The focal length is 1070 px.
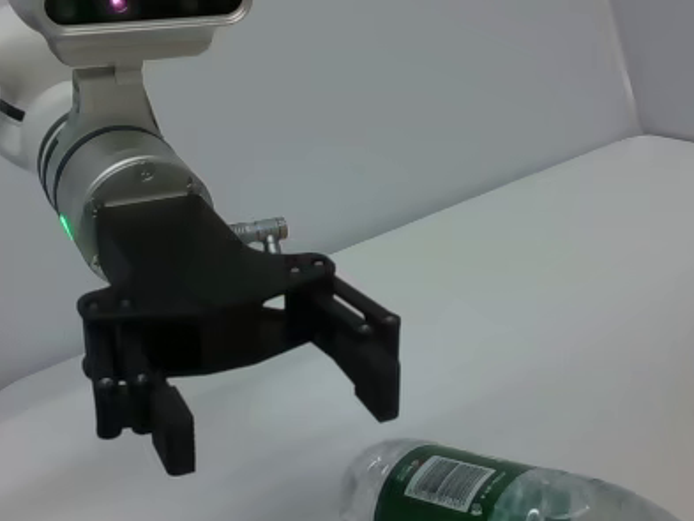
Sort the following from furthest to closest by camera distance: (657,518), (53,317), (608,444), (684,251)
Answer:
(53,317) > (684,251) > (608,444) > (657,518)

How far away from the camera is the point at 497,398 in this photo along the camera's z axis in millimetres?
579

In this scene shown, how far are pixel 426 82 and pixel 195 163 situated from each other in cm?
20.6

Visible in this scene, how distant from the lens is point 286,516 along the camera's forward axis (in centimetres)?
53.0

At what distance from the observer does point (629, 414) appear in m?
0.522

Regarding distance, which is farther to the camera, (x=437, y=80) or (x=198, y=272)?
(x=437, y=80)

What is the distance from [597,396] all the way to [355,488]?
173 mm

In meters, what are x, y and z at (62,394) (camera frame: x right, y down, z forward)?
(-0.207, 0.098, 0.782)

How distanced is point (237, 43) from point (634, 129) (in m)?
0.365

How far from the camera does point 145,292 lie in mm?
357

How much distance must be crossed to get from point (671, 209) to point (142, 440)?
15.56 inches

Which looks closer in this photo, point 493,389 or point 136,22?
point 136,22

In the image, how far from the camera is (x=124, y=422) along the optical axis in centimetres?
35.0

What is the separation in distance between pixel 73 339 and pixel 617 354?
463 mm

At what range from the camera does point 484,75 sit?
2.978 ft

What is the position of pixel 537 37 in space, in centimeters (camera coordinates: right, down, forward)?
(16.3, -19.0, 91.1)

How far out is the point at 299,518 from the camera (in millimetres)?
525

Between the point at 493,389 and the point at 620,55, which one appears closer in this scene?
the point at 493,389

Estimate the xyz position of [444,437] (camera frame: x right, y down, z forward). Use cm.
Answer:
(5.0, 9.0, 55.5)

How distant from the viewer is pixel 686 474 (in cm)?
46.2

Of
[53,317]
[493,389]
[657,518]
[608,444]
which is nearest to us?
[657,518]

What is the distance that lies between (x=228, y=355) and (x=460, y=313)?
35.3cm

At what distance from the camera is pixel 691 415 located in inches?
19.83
